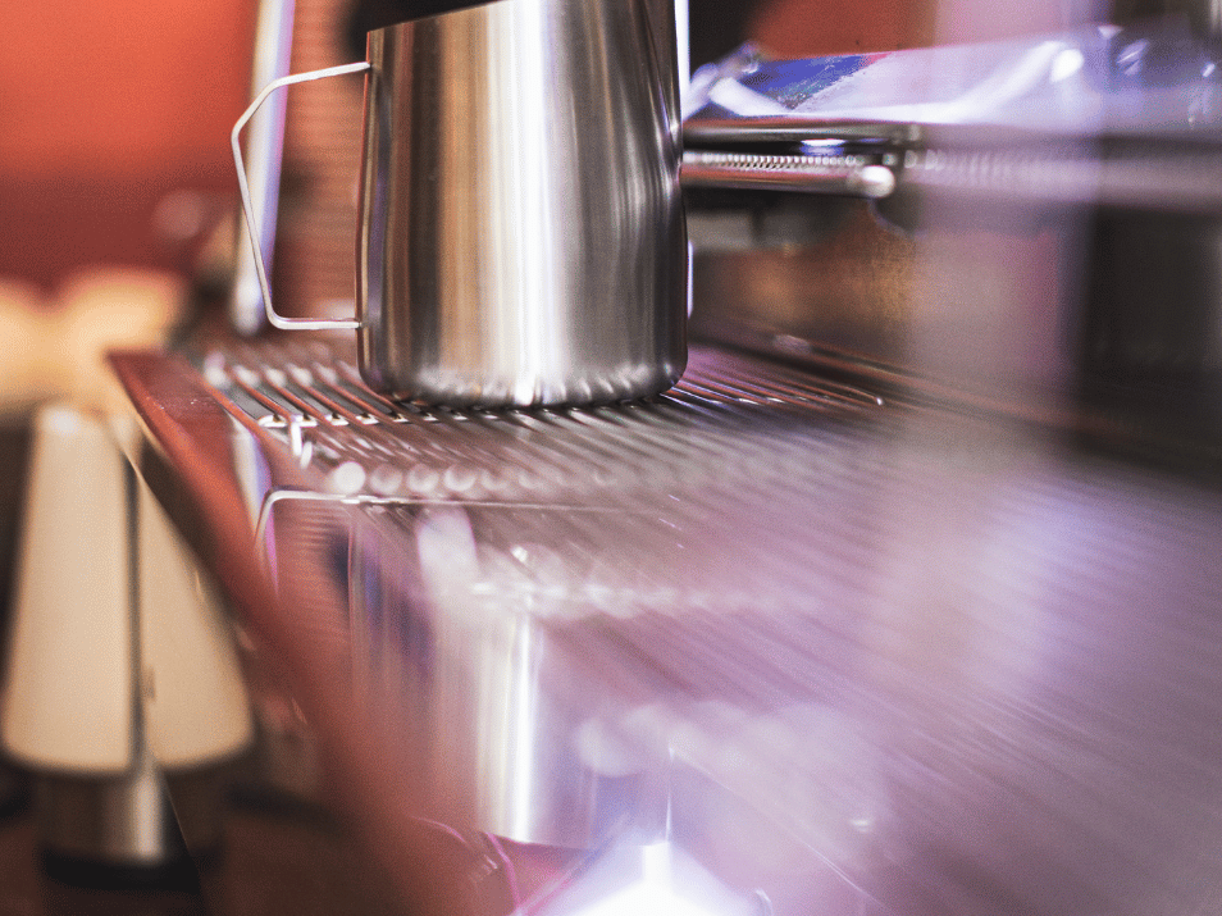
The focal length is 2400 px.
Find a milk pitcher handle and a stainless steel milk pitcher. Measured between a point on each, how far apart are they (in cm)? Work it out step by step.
Milk pitcher handle: pixel (247, 191), depth ≈ 63.8 cm
Stainless steel milk pitcher: pixel (519, 201), depth ≈ 58.4 cm
Difference in the image plane ≈ 7.3 cm
Depth difference = 63.8 - 58.4 = 5.4 cm
Distance = sqrt(difference in the image plane^2 + depth difference^2) = sqrt(7.3^2 + 5.4^2) = 9.1 cm
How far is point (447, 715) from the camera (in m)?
0.389
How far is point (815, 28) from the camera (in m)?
0.656
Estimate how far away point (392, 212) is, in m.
0.605
